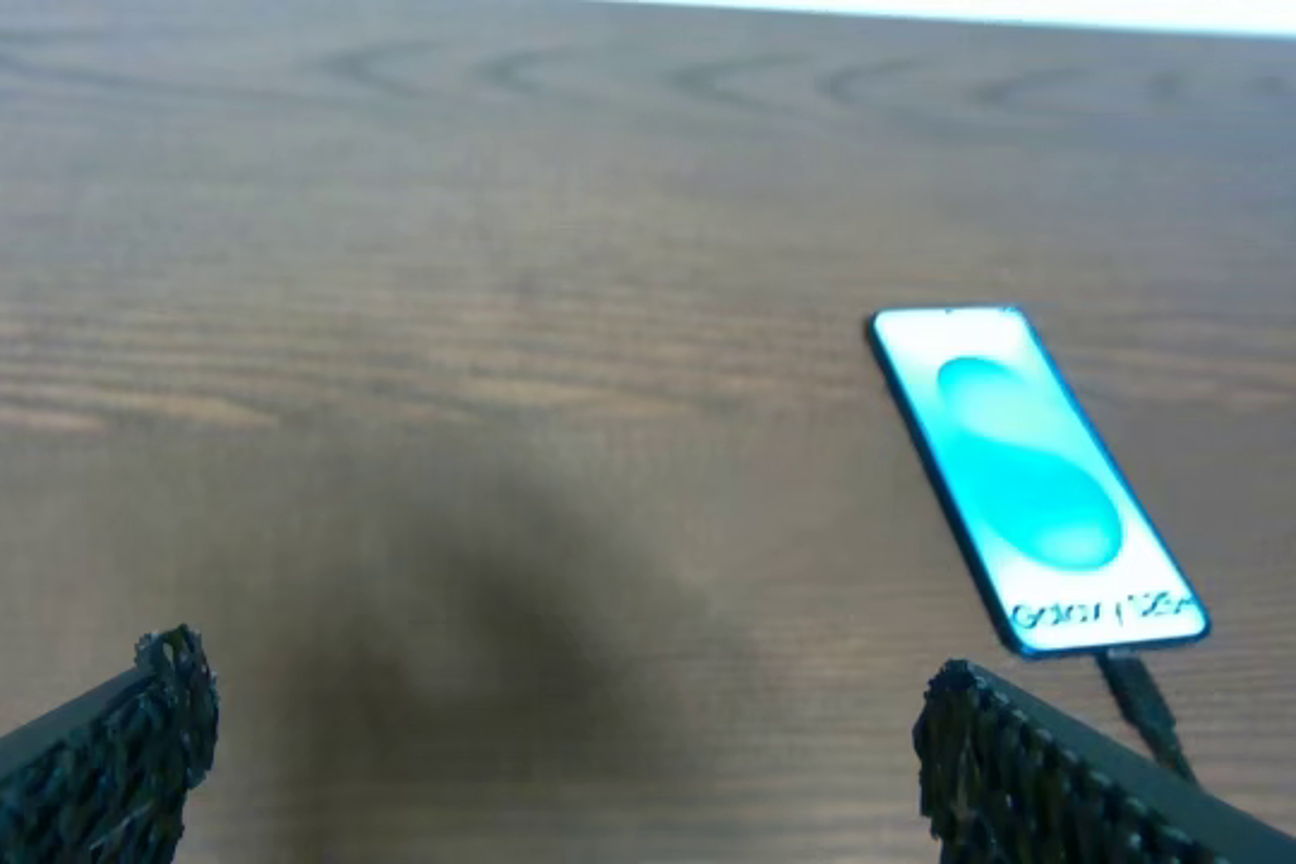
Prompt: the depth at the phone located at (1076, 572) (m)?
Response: About 0.272 metres

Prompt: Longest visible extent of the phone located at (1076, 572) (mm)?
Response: About 154 millimetres

